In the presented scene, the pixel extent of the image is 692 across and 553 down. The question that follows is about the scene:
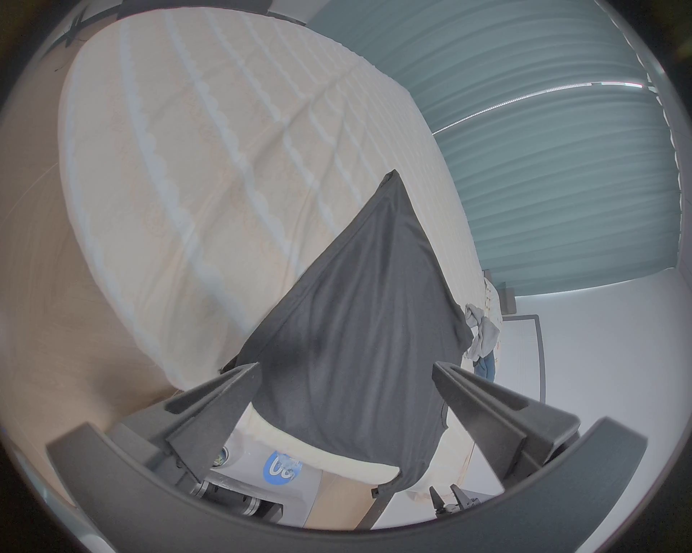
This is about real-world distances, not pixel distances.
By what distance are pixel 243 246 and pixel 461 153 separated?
165.4 centimetres

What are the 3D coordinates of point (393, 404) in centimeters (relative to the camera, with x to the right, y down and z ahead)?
(7.6, 20.3, 25.5)

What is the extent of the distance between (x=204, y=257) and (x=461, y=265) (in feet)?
2.73

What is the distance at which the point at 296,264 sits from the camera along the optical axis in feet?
0.59

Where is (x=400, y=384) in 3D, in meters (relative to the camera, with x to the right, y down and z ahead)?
(0.091, 0.179, 0.274)

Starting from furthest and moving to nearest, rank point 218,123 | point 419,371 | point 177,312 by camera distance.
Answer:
point 419,371
point 218,123
point 177,312

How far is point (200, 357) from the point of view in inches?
4.40

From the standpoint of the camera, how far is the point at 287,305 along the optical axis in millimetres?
164

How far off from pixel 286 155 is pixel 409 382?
39.0 cm

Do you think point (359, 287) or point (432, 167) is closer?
point (359, 287)

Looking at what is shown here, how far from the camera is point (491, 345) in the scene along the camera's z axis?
0.61 m

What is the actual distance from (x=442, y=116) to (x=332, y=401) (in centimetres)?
173.1

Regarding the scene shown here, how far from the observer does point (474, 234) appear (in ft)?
4.69

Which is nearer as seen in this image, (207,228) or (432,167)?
(207,228)

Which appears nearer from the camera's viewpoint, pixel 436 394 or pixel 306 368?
pixel 306 368

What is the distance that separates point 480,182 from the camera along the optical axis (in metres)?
1.17

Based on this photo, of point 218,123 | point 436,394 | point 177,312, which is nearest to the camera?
point 177,312

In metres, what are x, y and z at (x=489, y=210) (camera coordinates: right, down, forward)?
(1.184, -0.538, 1.240)

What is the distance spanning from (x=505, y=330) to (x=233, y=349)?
1907 mm

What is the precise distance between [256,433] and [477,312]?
81.9cm

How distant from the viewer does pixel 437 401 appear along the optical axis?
1.273 feet

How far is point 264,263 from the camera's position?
0.515 feet

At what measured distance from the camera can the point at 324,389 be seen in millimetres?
177
